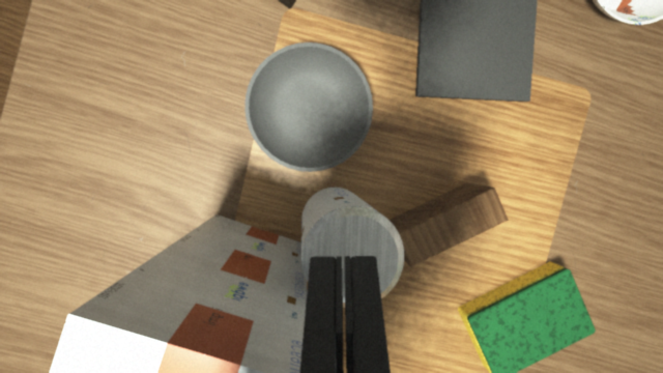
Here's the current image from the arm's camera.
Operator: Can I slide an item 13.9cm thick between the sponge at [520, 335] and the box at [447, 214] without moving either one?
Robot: No.
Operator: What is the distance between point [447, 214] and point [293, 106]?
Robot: Approximately 14.5cm.
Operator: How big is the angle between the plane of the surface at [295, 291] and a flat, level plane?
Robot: Approximately 90°.
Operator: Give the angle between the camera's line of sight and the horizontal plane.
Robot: Approximately 84°.
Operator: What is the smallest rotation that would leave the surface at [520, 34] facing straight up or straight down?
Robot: Approximately 0°.
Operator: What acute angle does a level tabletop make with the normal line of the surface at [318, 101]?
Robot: Approximately 90°.
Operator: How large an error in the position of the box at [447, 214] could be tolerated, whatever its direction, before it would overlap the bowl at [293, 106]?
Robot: Approximately 6.2cm.
